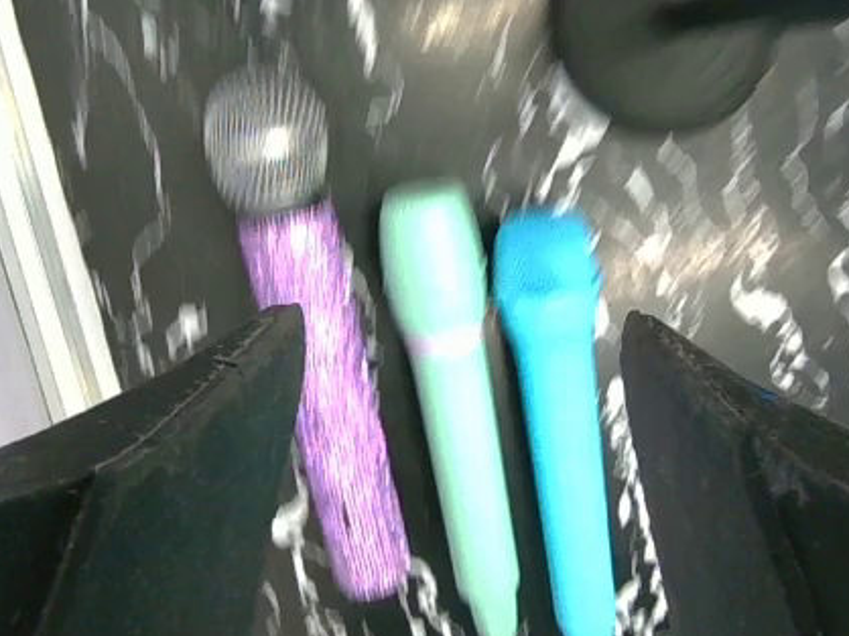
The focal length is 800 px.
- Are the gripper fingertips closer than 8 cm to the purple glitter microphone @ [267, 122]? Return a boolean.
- false
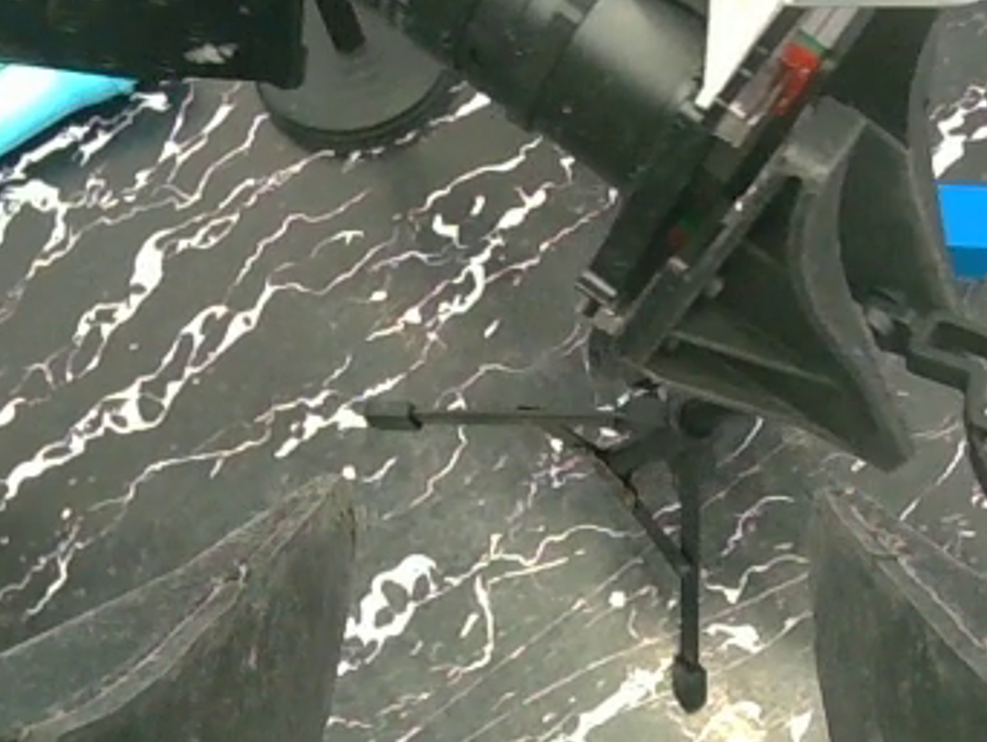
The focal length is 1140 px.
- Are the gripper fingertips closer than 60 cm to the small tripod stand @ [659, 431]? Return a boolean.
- true
